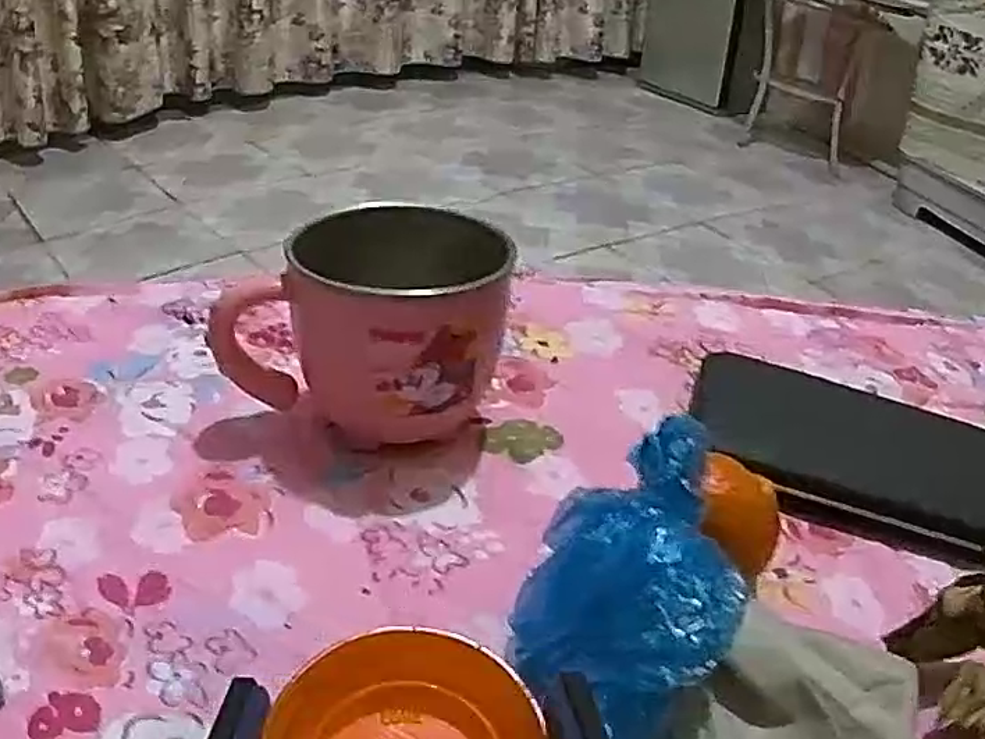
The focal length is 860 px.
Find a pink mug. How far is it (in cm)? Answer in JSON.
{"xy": [391, 330], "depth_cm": 26.8}
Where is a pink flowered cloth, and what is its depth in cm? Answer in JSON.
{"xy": [155, 525], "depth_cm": 27.9}
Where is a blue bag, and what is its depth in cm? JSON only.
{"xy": [628, 601], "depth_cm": 19.1}
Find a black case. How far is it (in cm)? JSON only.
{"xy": [864, 455], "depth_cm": 29.8}
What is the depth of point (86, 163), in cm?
187.9
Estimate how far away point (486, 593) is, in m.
0.261
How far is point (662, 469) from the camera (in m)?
0.212
